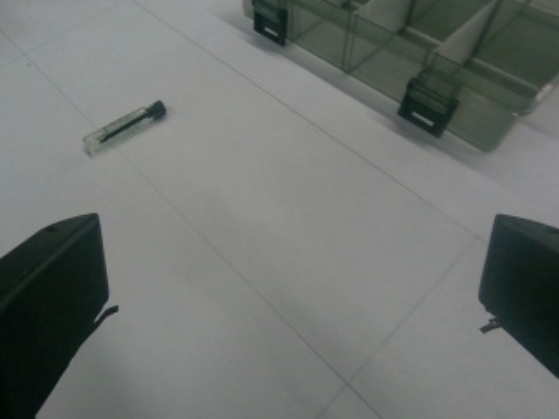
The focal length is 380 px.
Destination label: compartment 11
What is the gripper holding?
The gripper isn't holding anything.
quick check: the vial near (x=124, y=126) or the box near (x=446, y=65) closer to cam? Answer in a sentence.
When the vial near (x=124, y=126) and the box near (x=446, y=65) are compared by distance to the camera, the closer is the box.
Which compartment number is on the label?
The label says compartment 11.
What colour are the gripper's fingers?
The gripper's fingers are black.
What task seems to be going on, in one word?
Sorting
